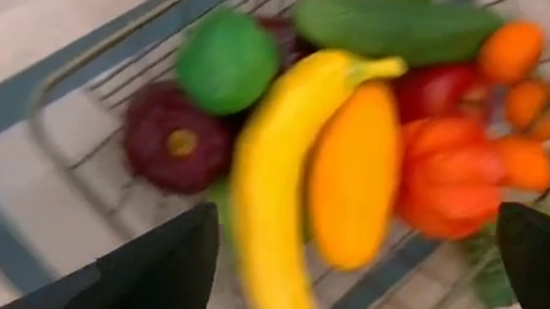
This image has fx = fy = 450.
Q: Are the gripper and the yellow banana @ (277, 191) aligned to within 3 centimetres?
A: no
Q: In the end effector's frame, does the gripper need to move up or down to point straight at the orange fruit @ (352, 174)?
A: down
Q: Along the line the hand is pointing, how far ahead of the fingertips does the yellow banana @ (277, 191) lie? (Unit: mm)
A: approx. 116 millimetres
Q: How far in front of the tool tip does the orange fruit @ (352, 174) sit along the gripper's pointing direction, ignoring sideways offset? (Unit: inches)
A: approx. 5.0 inches
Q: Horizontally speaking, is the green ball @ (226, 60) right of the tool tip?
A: no
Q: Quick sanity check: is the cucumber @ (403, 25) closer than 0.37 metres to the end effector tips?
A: yes
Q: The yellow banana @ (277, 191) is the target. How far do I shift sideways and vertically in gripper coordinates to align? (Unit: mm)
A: left: 30 millimetres, down: 47 millimetres
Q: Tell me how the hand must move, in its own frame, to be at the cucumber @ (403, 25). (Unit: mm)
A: right: 41 millimetres, up: 31 millimetres, forward: 177 millimetres
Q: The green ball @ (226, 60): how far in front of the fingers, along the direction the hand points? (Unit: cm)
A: approx. 10.8 centimetres
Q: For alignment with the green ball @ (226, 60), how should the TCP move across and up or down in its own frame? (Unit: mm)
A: left: 51 millimetres, up: 22 millimetres
